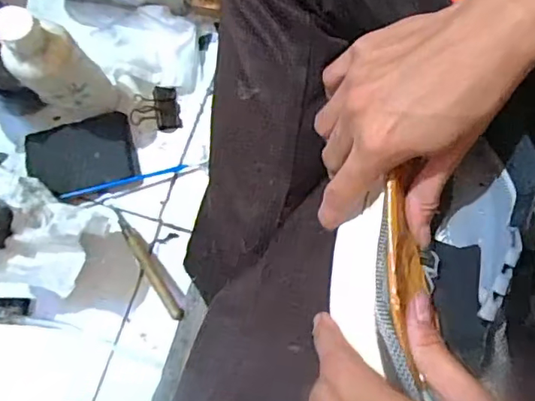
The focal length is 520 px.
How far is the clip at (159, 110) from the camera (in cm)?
49.8
